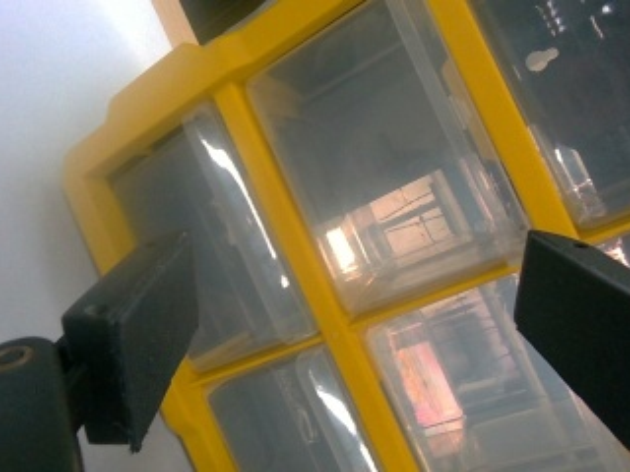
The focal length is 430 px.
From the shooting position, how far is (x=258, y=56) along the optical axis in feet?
0.587

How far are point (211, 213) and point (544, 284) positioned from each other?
0.156 meters

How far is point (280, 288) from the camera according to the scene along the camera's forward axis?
19.1cm

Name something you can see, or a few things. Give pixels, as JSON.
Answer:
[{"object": "clear drawers", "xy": [382, 168]}]

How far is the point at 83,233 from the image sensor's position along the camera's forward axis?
222mm

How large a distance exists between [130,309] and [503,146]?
0.447 feet

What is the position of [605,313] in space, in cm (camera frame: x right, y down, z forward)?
(5.1, 1.4, 7.4)

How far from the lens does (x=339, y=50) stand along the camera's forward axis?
0.172 meters

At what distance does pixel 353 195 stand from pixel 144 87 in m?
0.110

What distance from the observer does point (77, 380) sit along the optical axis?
64 millimetres

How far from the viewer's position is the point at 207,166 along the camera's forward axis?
0.636 feet

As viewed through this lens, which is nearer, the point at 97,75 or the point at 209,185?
the point at 209,185

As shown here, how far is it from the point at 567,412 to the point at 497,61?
0.453ft

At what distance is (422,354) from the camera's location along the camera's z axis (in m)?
0.183

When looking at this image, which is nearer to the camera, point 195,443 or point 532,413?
point 532,413

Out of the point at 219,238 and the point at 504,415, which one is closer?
the point at 504,415

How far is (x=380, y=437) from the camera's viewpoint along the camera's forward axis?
0.615 feet

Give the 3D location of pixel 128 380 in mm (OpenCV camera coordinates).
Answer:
(-30, 23, 68)
